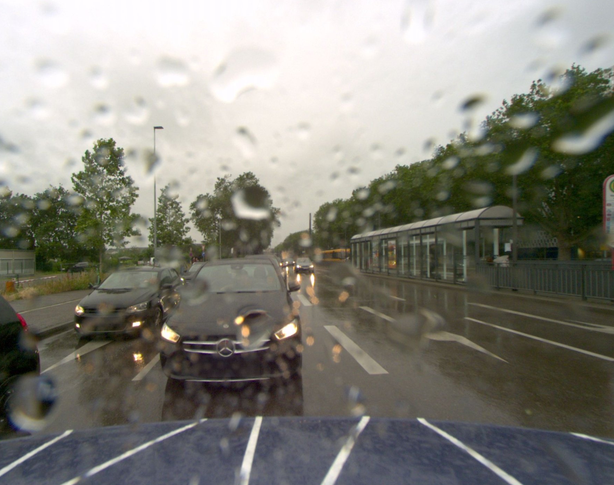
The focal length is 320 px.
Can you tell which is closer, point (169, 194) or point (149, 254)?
point (169, 194)

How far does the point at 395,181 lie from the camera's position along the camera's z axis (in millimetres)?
62738

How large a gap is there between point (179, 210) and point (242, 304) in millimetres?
28714

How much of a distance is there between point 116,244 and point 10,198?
5932 centimetres

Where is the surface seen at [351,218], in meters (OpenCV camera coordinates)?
(9.00, -5.11, 72.61)

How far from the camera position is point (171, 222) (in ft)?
98.5

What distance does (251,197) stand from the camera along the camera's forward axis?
55.2m

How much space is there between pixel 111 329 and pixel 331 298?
8267 millimetres

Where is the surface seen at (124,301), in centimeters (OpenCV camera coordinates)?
(-370, 118, 583)

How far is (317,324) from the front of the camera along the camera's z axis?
7.72 metres

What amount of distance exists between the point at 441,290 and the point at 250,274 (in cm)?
1102

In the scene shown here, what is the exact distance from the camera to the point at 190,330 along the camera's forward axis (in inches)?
134

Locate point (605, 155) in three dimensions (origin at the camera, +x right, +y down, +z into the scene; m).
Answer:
(27.47, -7.97, 35.04)

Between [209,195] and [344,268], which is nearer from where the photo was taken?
[344,268]

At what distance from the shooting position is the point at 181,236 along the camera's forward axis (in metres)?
30.5

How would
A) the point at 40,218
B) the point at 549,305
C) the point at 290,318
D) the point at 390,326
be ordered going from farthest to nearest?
the point at 40,218
the point at 549,305
the point at 390,326
the point at 290,318

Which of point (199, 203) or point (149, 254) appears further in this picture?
point (149, 254)

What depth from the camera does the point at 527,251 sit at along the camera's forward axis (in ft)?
250

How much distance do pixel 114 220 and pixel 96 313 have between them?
45.4ft

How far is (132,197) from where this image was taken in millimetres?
18557

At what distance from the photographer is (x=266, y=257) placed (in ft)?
42.6

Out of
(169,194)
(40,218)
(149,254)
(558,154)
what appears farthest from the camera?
(149,254)

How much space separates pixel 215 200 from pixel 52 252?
1140 inches
